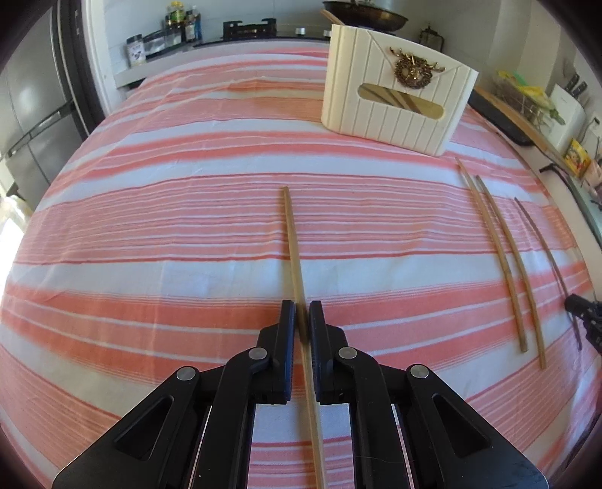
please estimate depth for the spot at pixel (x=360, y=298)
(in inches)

About 5.2 inches from the camera.

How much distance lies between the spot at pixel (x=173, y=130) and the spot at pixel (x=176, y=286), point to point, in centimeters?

Estimated: 20.7 centimeters.

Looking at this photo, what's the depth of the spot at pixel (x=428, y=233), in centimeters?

Roughly 16.1 centimeters.

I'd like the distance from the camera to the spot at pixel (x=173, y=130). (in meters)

0.225 meters, roughly.

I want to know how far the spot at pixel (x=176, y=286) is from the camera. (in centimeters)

Roughly 12.8 centimeters from the viewpoint.

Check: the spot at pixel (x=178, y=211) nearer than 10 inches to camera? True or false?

True.

